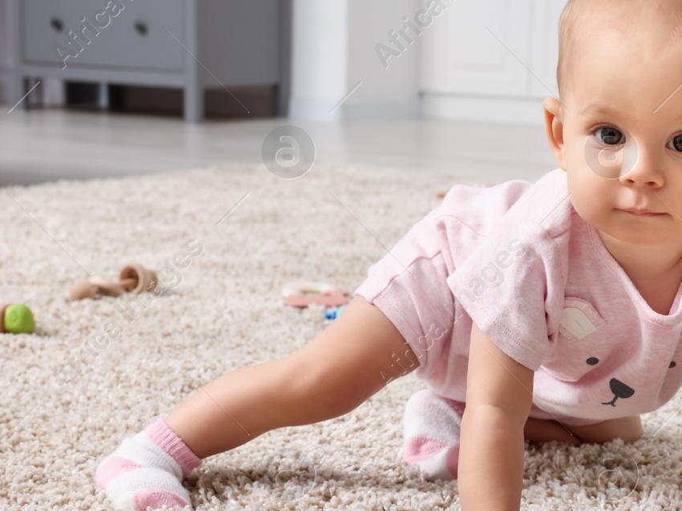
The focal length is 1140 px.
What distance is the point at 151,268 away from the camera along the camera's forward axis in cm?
147

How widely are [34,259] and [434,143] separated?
5.39ft

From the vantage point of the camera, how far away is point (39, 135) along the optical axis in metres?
3.16

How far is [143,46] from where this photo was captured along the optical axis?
366 cm

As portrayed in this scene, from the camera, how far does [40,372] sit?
3.38 feet

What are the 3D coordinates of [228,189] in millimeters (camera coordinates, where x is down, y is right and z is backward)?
(-120, -204, -2132)

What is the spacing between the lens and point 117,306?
4.19 ft

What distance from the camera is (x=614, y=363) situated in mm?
715

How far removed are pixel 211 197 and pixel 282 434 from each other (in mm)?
1218

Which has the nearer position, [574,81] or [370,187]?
[574,81]

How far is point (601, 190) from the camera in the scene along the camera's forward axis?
1.97 ft

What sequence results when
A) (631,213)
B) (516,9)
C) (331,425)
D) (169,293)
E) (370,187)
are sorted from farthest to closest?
1. (516,9)
2. (370,187)
3. (169,293)
4. (331,425)
5. (631,213)

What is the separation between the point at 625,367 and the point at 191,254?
94 cm

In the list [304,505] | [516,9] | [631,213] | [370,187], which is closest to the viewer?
[631,213]

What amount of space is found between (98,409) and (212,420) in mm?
191

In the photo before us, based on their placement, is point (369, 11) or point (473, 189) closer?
point (473, 189)

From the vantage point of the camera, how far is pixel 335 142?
9.96ft

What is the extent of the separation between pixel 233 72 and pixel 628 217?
3.17 m

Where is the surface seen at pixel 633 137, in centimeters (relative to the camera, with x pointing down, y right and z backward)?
(-6, 15, -59)

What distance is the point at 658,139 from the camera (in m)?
0.58

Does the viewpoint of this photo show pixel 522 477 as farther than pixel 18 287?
No

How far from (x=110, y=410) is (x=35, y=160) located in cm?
179

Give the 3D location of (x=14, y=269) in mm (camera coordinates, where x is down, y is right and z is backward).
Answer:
(19, -405, -1468)
